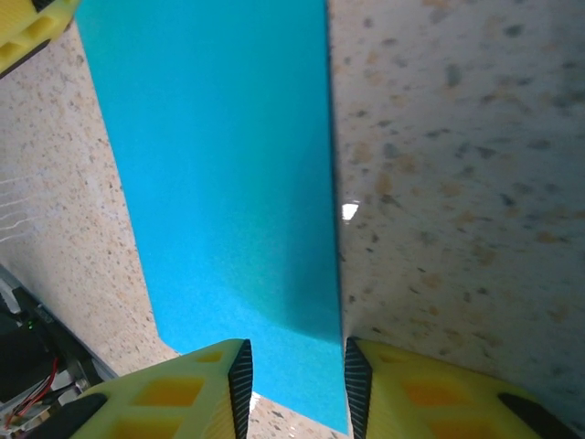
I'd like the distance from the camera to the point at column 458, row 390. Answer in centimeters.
Somewhere near 6.4 centimeters.
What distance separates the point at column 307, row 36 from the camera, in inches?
Looks like 2.6 inches.
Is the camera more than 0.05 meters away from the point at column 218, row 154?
Yes.
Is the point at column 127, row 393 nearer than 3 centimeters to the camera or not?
No.
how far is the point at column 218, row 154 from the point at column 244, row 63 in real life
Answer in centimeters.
~2.6 centimeters
